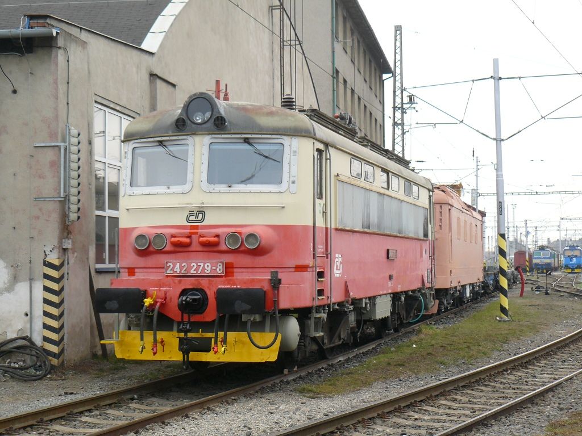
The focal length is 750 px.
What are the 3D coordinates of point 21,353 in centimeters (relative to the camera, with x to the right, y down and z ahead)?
(-378, 190, 1050)

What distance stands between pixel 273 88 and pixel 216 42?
4544 mm

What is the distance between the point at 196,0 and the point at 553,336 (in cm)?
1050

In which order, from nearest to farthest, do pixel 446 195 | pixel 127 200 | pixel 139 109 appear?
pixel 127 200, pixel 139 109, pixel 446 195

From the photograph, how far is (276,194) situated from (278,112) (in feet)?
3.54

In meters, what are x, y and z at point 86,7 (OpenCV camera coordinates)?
(-4.28, -4.41, 15.66)

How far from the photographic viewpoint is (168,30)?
14.6 meters

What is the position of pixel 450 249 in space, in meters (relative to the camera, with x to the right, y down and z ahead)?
(4.24, 0.84, 19.84)

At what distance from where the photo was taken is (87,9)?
15.5 m

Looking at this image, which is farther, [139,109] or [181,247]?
[139,109]

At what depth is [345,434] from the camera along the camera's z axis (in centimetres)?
713

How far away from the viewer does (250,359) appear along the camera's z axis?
866 cm

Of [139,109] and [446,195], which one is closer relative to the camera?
[139,109]

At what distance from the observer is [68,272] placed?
11016 mm

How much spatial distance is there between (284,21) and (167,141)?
14894 millimetres

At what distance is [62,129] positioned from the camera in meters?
10.9

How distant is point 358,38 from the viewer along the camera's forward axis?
37500 mm

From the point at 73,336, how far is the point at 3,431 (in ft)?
13.1

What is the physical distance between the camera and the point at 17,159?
35.7 ft

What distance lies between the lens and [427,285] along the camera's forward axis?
643 inches

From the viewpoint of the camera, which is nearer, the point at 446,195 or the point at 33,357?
the point at 33,357

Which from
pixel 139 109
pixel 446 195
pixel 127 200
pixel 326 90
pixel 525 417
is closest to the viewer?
pixel 525 417

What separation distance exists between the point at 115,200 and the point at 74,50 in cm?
292
